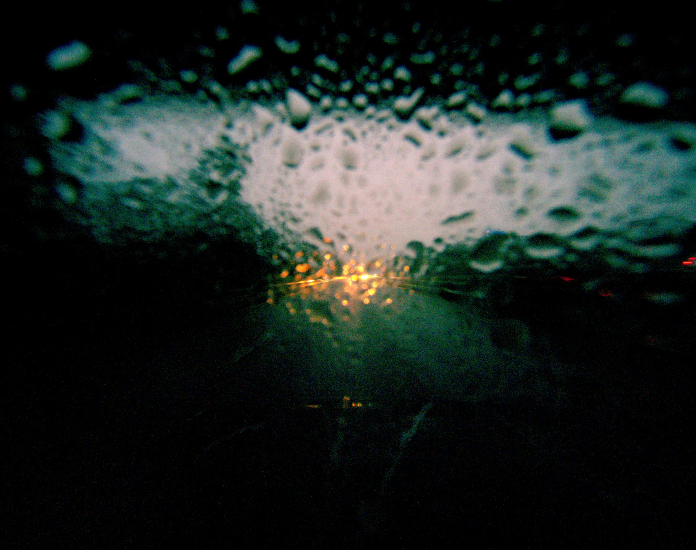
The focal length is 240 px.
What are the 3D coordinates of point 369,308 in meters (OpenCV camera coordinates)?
(1.03, 1.53, 12.23)

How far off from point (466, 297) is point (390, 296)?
16.7 ft

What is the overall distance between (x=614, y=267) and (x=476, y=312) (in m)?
4.70

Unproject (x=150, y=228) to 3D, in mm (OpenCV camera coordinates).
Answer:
(-43648, -10648, 53572)

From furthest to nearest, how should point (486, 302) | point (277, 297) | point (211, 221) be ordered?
1. point (211, 221)
2. point (277, 297)
3. point (486, 302)

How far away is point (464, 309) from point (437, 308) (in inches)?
45.4

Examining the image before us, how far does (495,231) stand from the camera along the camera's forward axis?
62.3 metres

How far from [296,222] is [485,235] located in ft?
179

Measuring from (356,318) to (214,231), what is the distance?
2179 cm

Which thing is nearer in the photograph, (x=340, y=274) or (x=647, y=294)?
(x=340, y=274)

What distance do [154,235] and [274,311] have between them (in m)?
44.2

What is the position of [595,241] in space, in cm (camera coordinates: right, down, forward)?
(6697, -972, 6645)

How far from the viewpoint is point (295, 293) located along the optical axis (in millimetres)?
25103

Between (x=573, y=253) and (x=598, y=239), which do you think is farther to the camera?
(x=598, y=239)

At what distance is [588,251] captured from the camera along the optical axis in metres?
63.1

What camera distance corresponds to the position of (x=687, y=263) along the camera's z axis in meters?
47.1

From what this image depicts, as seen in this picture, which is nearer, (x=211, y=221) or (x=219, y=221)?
(x=211, y=221)

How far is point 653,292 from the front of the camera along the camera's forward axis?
5049 millimetres

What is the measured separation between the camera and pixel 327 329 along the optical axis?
7.64 meters

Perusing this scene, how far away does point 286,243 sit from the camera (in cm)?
5284

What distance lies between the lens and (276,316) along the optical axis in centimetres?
1094

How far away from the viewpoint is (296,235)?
48670 millimetres

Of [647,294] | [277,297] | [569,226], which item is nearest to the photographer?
[647,294]
